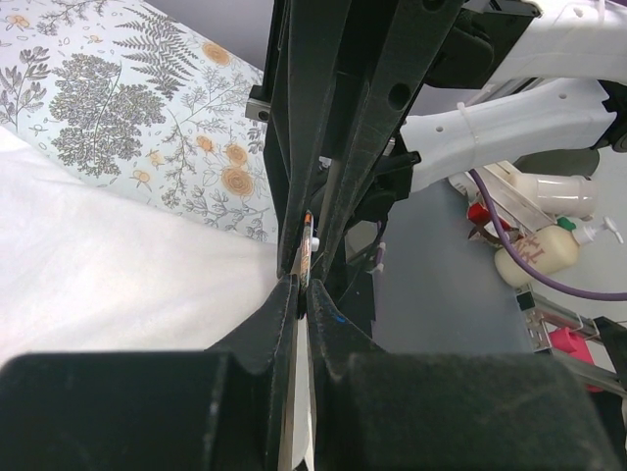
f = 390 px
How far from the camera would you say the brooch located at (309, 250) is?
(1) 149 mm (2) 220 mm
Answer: 1
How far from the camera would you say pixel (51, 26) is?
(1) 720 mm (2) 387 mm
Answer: 2
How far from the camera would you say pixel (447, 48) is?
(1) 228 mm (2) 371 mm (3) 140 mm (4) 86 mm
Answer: 1
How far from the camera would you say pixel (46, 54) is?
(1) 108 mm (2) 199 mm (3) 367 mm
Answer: 3
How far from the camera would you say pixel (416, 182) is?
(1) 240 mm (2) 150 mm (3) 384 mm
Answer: 3
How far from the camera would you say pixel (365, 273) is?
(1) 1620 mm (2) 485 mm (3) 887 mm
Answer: 2
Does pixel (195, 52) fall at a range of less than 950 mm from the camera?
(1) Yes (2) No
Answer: 1
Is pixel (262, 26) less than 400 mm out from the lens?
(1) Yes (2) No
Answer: 2
